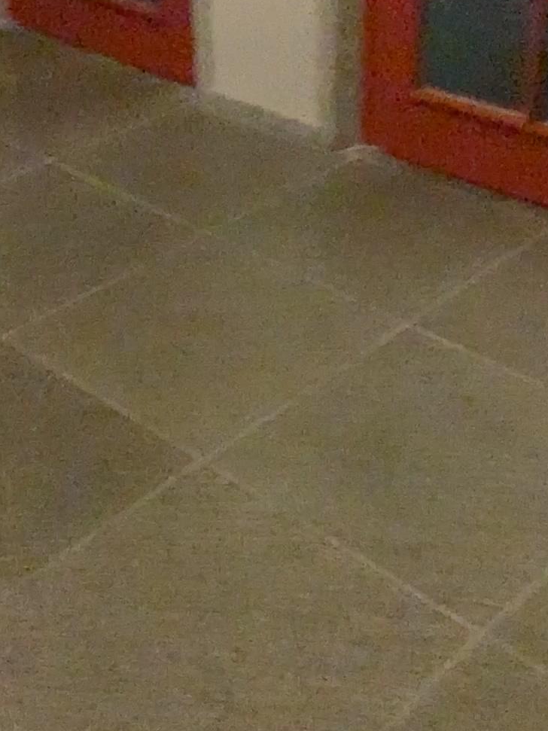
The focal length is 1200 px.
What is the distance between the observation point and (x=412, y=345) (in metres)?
2.77

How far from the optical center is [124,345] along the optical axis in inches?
111

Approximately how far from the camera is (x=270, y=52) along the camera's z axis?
11.9 ft

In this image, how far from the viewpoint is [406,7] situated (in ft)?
10.8

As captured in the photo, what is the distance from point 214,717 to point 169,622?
224 millimetres

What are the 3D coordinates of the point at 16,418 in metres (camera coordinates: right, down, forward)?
(-0.55, 0.11, 2.59)

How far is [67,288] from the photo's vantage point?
3026mm

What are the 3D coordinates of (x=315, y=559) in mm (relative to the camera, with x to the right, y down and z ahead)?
(77, 356, 2219)

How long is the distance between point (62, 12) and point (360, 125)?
4.66 ft

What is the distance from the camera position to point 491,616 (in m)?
2.09

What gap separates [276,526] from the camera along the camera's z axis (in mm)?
2293

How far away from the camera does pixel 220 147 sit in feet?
12.0

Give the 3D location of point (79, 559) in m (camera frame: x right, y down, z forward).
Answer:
(-0.36, 0.36, 2.23)

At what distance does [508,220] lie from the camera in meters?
3.26
